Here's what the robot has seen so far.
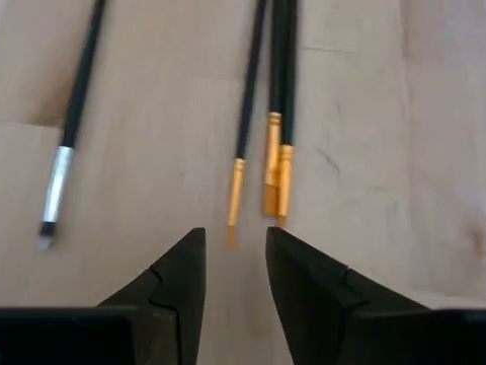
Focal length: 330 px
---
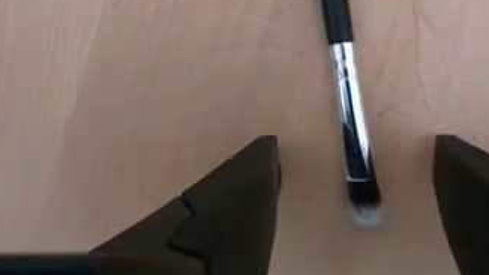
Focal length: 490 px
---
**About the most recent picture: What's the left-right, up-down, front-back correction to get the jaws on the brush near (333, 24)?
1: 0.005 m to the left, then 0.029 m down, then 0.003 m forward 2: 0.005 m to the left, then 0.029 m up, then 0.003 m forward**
2

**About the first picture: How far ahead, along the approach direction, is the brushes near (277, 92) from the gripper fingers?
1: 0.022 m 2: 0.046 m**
2

